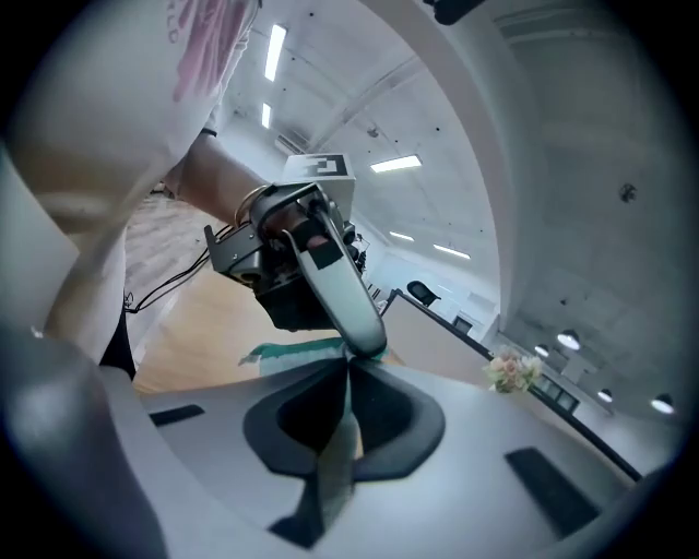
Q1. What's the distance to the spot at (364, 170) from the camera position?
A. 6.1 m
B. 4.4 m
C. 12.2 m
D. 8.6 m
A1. B

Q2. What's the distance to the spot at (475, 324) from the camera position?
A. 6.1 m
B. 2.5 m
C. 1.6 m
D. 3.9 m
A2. D

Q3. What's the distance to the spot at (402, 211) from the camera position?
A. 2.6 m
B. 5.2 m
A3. B

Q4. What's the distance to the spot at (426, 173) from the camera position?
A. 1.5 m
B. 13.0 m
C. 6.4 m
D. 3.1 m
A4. D

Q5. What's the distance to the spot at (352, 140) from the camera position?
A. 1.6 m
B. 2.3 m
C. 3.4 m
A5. C

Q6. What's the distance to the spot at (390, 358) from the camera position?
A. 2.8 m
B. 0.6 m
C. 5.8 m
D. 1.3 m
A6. B

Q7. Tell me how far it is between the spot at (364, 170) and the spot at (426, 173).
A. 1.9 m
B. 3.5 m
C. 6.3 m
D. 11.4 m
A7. A

